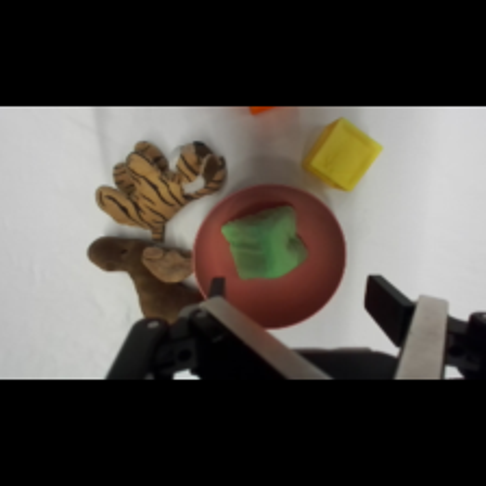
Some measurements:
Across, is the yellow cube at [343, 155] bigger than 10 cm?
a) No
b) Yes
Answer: a)
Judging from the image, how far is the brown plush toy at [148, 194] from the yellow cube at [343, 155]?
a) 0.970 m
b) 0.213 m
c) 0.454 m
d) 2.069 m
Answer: b)
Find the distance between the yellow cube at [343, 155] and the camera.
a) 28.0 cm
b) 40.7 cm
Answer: a)
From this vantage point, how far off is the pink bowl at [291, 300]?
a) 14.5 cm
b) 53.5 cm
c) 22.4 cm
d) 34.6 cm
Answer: d)
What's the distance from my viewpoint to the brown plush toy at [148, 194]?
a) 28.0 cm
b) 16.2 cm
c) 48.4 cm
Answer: a)
